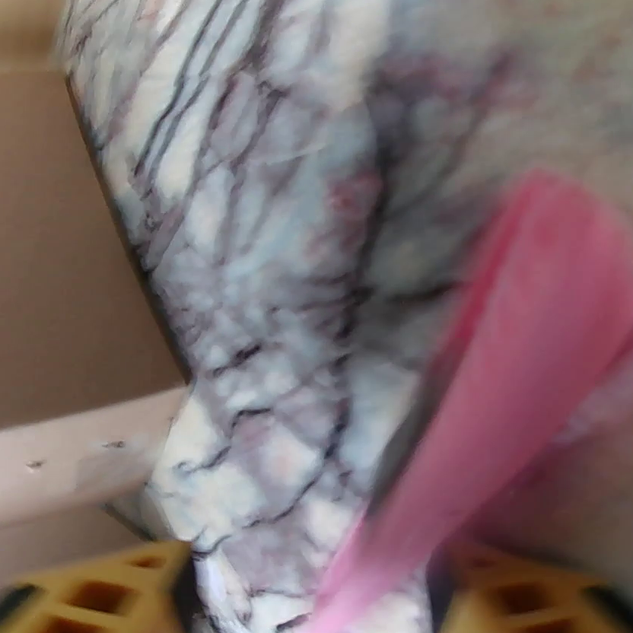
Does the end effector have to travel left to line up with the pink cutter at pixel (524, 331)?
No
